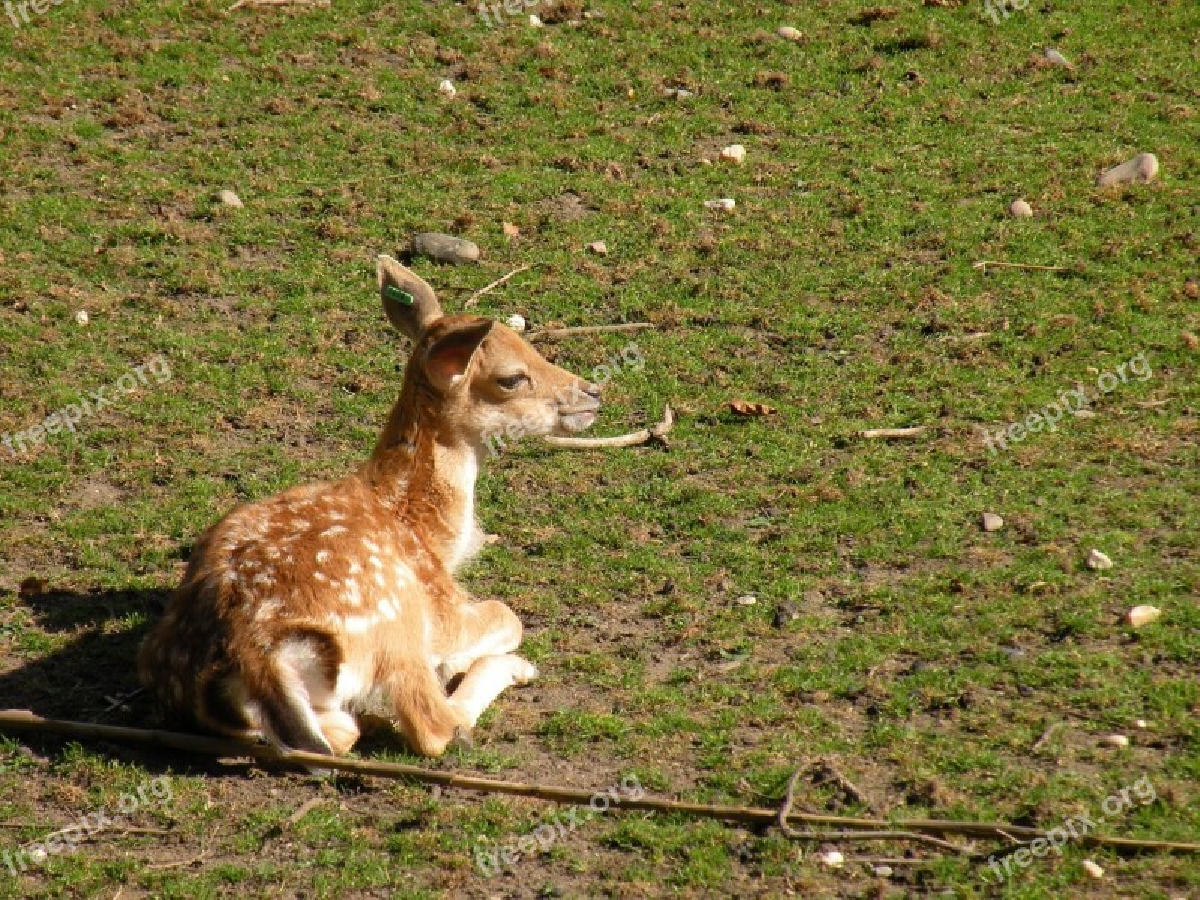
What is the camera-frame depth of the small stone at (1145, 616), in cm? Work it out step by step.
Opposite edges: (1126, 622), (1160, 609)
Actual size across the line of sight: about 17.0 cm
Size in the image = sqrt((1160 - 1126)^2 + (622 - 609)^2) = 36 px
Focal length: about 2990 px
Distance = focal length * actual size / size in the image = 2990 * 17.0 / 36 = 1411.9 cm
